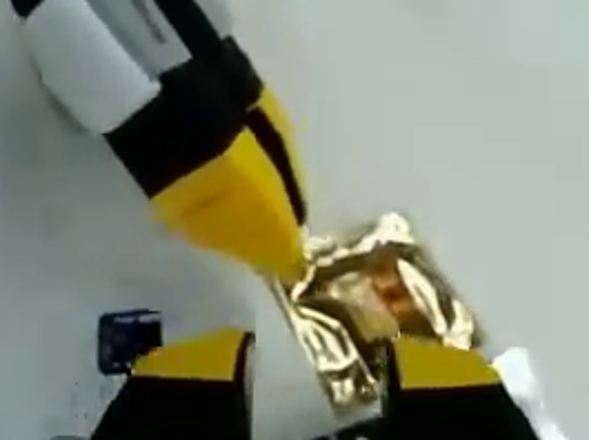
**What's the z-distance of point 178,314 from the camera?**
15.3 cm

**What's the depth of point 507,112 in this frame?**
24.7 cm

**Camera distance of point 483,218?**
19.8 cm

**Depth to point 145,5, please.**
9.7 cm

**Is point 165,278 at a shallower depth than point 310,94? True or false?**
true

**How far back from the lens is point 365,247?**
18.0 cm

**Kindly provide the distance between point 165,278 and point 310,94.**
12.1 cm

